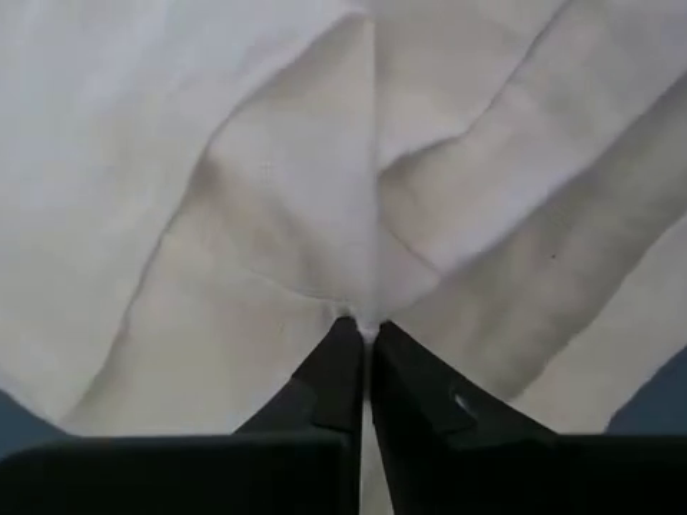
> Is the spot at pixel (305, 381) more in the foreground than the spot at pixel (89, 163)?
Yes
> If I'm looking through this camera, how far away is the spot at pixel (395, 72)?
13.9 cm
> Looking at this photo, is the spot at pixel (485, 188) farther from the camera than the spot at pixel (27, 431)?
No
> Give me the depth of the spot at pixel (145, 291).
15.8 cm
